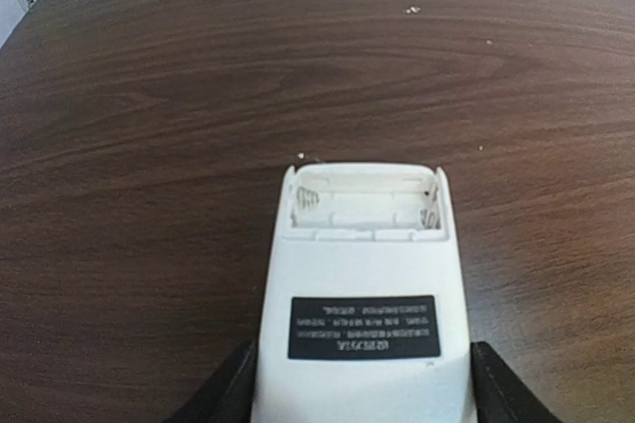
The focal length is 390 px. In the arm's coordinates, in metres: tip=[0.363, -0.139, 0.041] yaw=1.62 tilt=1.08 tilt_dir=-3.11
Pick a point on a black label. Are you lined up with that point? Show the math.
Black label: at (364, 327)
Where the gripper would land if lowered straight down: (363, 362)
Offset right in the image ≈ -0.001 m
Offset up in the image ≈ 0.006 m
Image right, in the arm's axes = (cos(yaw), sin(yaw)) = (cos(1.62), sin(1.62)) = (-0.049, 0.999)
Image up, in the arm's axes = (-sin(yaw), cos(yaw)) = (-0.999, -0.049)
Move = offset right × image right + offset up × image up = -0.001 × (-0.049, 0.999) + 0.006 × (-0.999, -0.049) = (-0.006, -0.001) m
New position = tip + move = (0.363, -0.139) + (-0.006, -0.001) = (0.357, -0.140) m
Distance to move = √((-0.006)² + (-0.001)²) = 0.006 m
Lined up (within 0.02 m)? 0.006 < 0.02, so yes
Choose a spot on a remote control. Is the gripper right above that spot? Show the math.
Remote control: at (360, 266)
Where the gripper would land if lowered straight down: (363, 362)
Offset right in the image ≈ -0.002 m
Offset up in the image ≈ 0.022 m
Image right, in the arm's axes = (cos(yaw), sin(yaw)) = (cos(1.62), sin(1.62)) = (-0.049, 0.999)
Image up, in the arm's axes = (-sin(yaw), cos(yaw)) = (-0.999, -0.049)
Move = offset right × image right + offset up × image up = -0.002 × (-0.049, 0.999) + 0.022 × (-0.999, -0.049) = (-0.022, -0.003) m
New position = tip + move = (0.363, -0.139) + (-0.022, -0.003) = (0.341, -0.142) m
Distance to move = √((-0.022)² + (-0.003)²) = 0.022 m
Lined up (within 0.02 m)? 0.022 ≥ 0.02, so no
